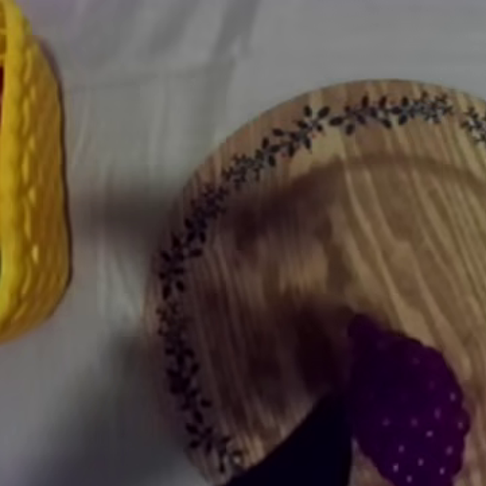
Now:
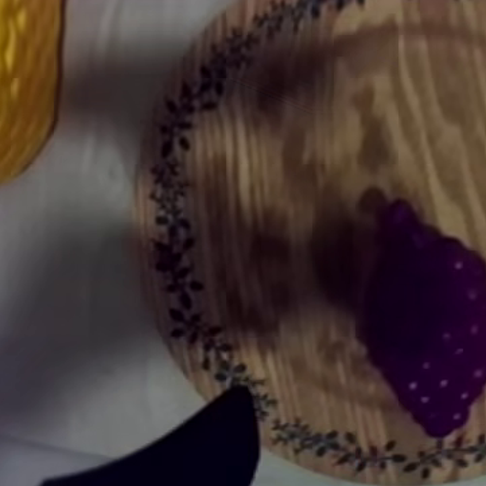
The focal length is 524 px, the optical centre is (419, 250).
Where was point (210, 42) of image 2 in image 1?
[189, 198]
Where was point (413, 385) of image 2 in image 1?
[396, 466]
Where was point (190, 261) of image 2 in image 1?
[198, 383]
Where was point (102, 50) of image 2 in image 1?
[102, 211]
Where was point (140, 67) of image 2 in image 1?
[135, 224]
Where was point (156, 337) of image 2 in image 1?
[178, 451]
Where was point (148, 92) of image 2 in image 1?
[145, 245]
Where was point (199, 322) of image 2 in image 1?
[212, 433]
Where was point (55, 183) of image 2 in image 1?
[77, 326]
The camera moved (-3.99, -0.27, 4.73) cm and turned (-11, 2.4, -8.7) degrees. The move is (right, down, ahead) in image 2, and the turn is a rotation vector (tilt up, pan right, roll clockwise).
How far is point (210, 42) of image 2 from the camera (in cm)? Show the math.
Match in image 1: (189, 198)
Lens distortion: too large to triangulate
Estimated depth ≈ 26.8 cm
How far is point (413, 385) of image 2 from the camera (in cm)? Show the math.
Match in image 1: (396, 466)
Lens distortion: too large to triangulate
Estimated depth ≈ 27.7 cm
